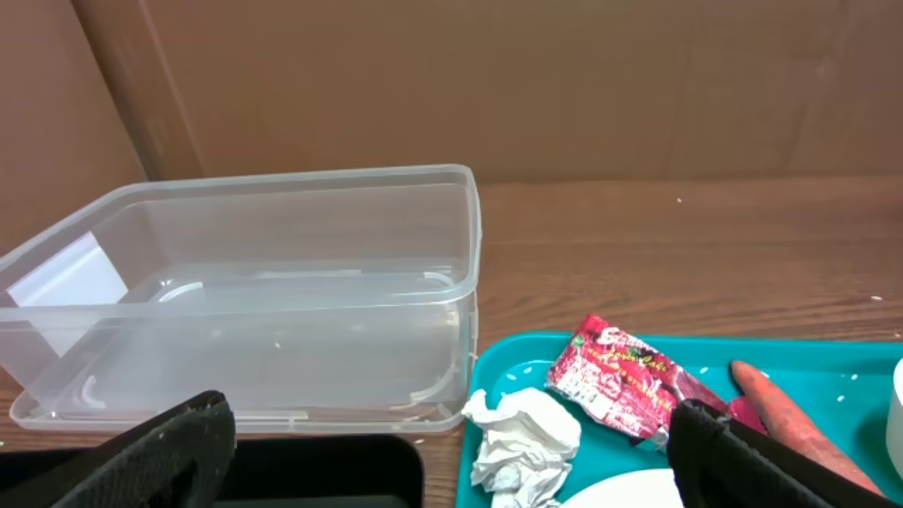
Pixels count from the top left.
Q1. Would a person carrying the tray at column 833, row 374 over to the white tissue have to move it toward the right or the left side of the photo?
A1. Left.

Q2. As the camera sees it, how much left or right, up or down, and forward or back does the orange carrot at column 792, row 428 need to travel to get to the crinkled red snack wrapper at column 613, row 373?
A2. Left by 84 mm / up by 20 mm / forward by 43 mm.

